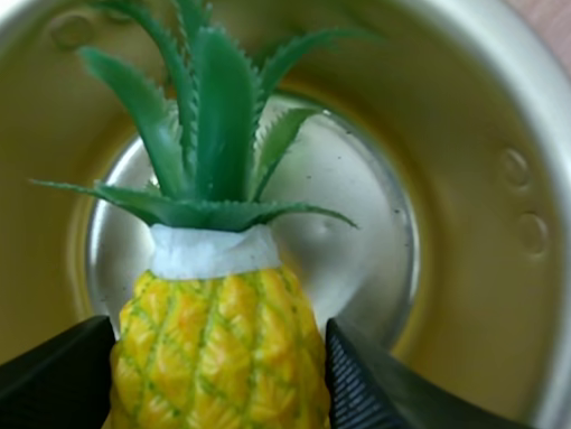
Give an estimate of the distance between the surface at 38,409 and the open gold pot located at 546,283.
About 109 mm.
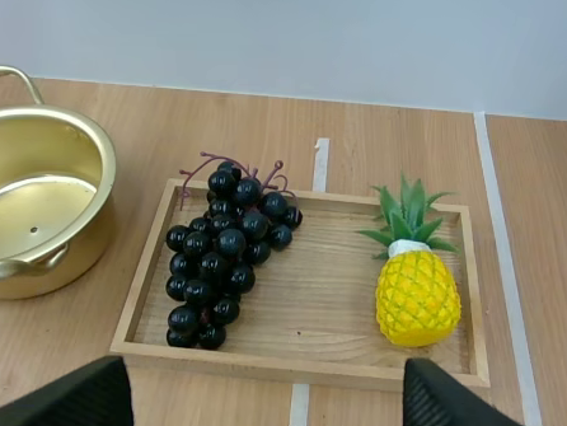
Give an estimate of the distance between the grapes located at 218,267 and the surface at 144,197.
About 147 mm.
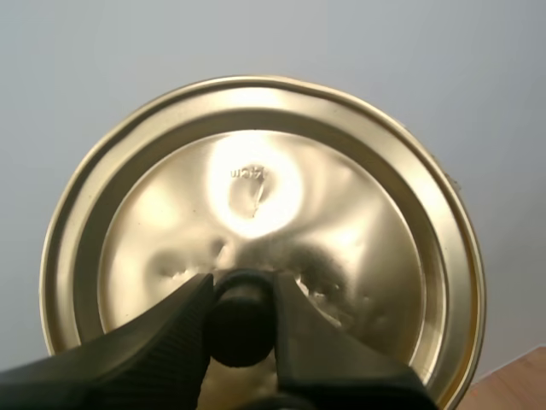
Give an estimate of the distance between the surface at 444,243 and the lid located at 256,196.
About 74 mm.
